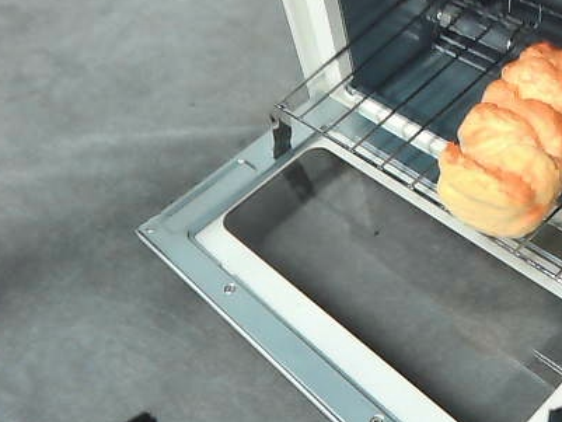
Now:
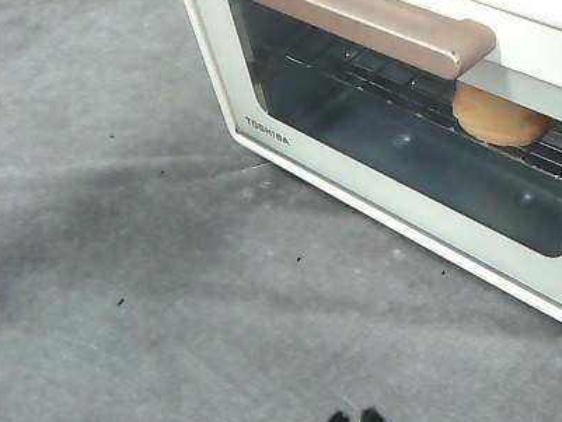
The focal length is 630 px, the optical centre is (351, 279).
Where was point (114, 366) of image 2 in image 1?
[190, 336]
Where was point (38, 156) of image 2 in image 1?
[121, 123]
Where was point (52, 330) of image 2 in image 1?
[132, 297]
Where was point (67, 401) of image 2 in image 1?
[146, 368]
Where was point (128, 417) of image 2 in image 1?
[203, 387]
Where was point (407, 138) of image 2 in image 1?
hidden
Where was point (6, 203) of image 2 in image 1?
[90, 170]
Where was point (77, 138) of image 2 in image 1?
[158, 105]
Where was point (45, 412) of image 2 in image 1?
[125, 378]
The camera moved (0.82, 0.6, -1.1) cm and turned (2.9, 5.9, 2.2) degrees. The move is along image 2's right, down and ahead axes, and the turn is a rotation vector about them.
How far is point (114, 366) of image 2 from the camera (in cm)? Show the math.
Same point in image 1: (190, 336)
Lens distortion: small
With the camera's turn undone = (190, 336) rotated by (-2.9, -5.9, -2.2) degrees = (121, 378)
Parallax in y = 378 - 366 = 12 px
Pixels from centre = 378 - 279 = 99 px
Depth = (focal length · move down - pixels from centre · move ahead) / parallax = (630 · 0.6 - 99 · (-1.1)) / 12 = (378 - (-108.9)) / 12 = 486.9 / 12 = 40.6 cm
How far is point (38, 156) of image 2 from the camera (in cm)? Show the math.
Same point in image 1: (121, 123)
Lens distortion: small
With the camera's turn undone = (121, 123) rotated by (-2.9, -5.9, -2.2) degrees = (42, 161)
Parallax in y = 161 - 156 = 5 px, too small to triangulate
Estimated depth ≈ 53.4 cm
